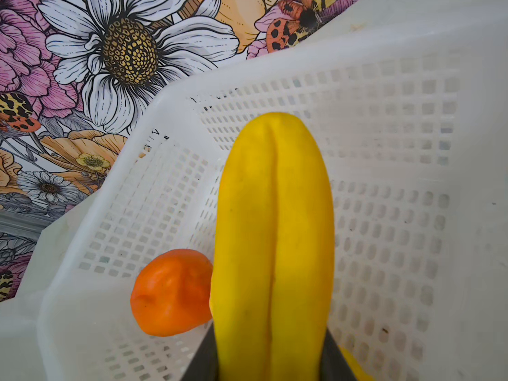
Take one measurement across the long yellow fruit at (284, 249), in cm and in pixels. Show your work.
Actual span ~ 4.0 cm
Endpoints: (215, 244), (333, 253)
Span in the image = sqrt((333 - 215)**2 + (253 - 244)**2) = 118 px
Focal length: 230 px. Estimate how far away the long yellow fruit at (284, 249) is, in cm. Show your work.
Distance from the camera = focal length * actual span / span in the image = 230 * 4.0 / 118 = 7.8 cm
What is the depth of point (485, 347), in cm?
12.8
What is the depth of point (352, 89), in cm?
16.5
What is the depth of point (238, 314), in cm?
7.1
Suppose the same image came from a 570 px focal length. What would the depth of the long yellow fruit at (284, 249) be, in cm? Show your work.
Distance from the camera = focal length * actual span / span in the image = 570 * 4.0 / 118 = 19.3 cm
